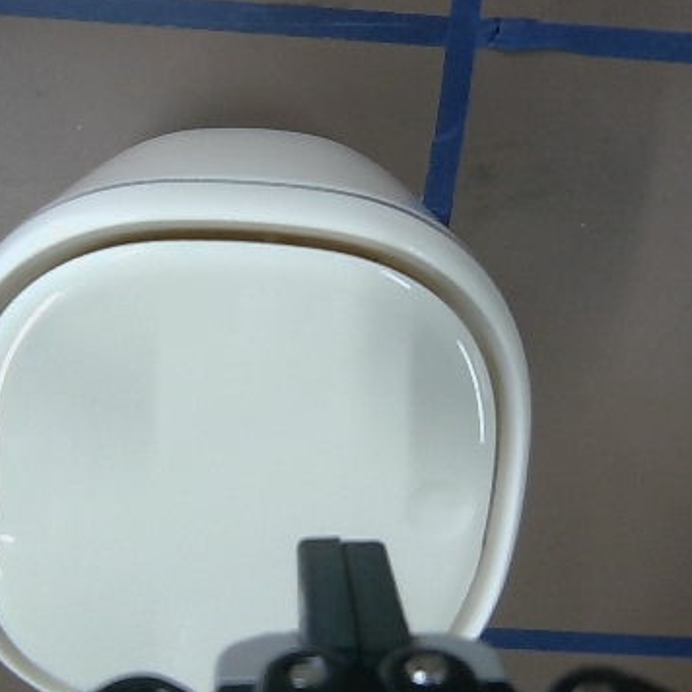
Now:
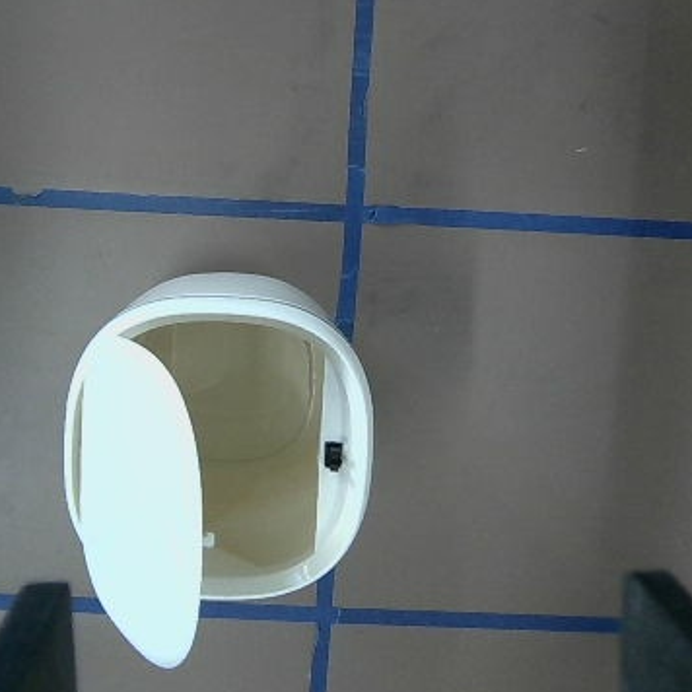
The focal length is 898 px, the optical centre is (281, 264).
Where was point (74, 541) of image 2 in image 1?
hidden
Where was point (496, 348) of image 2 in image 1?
[675, 259]
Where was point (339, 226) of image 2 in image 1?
[436, 53]
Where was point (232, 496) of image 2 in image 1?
hidden
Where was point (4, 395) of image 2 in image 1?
out of view
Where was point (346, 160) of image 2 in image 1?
out of view
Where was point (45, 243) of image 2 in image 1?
out of view
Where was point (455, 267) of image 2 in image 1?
[623, 126]
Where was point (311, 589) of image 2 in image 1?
hidden
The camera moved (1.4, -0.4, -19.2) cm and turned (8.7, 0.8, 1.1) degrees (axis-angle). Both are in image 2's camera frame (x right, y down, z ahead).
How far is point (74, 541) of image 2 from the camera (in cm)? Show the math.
In image 1: hidden, so can't triangulate
Depth ≈ 51.9 cm
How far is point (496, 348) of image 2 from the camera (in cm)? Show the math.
In image 1: (675, 259)
Lens distortion: small
Corrected for the turn = (675, 259) rotated by (-8.7, -0.8, -1.1) degrees = (665, 388)
Parallax in x = 665 - 496 = 169 px
Pixels from centre = 665 - 281 = 384 px
Depth = (focal length · move right - pixels from centre · move ahead) / parallax = (898 · 1.4 - 384 · (-19.2)) / 169 = (1257.2 - (-7372.8)) / 169 = 8630 / 169 = 51.1 cm
